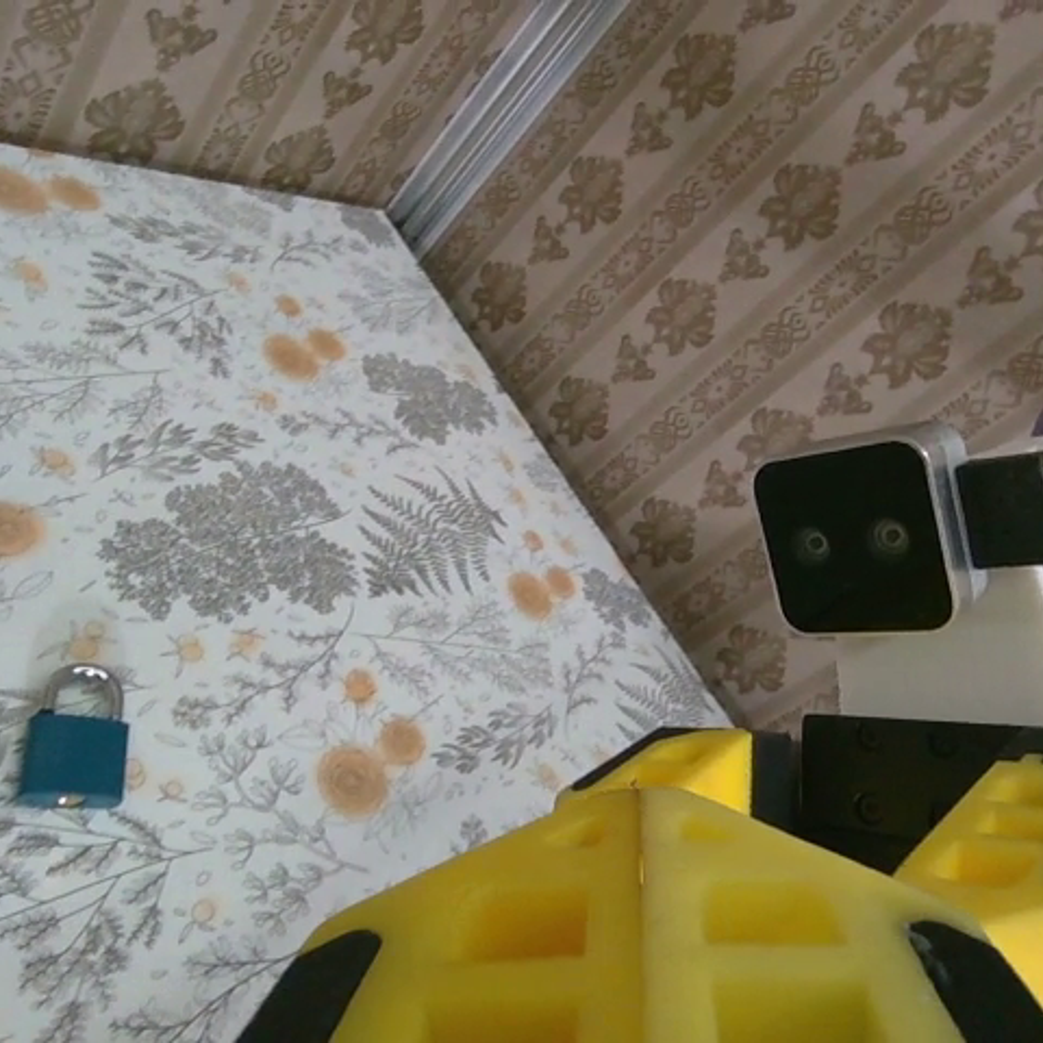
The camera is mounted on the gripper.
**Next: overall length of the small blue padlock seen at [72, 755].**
My estimate is 0.063 metres.

